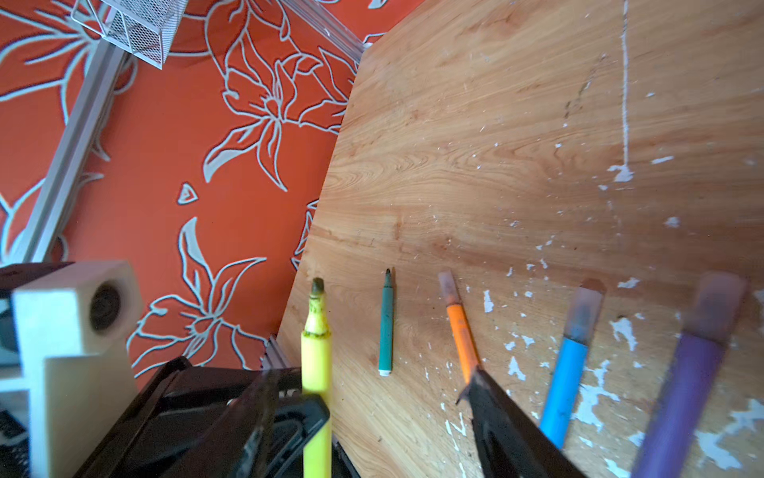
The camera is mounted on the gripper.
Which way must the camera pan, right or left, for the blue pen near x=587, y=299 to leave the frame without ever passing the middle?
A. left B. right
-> A
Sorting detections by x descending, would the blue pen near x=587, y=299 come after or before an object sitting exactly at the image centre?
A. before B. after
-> A
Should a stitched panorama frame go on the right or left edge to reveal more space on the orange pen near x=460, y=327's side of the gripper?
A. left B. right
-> B
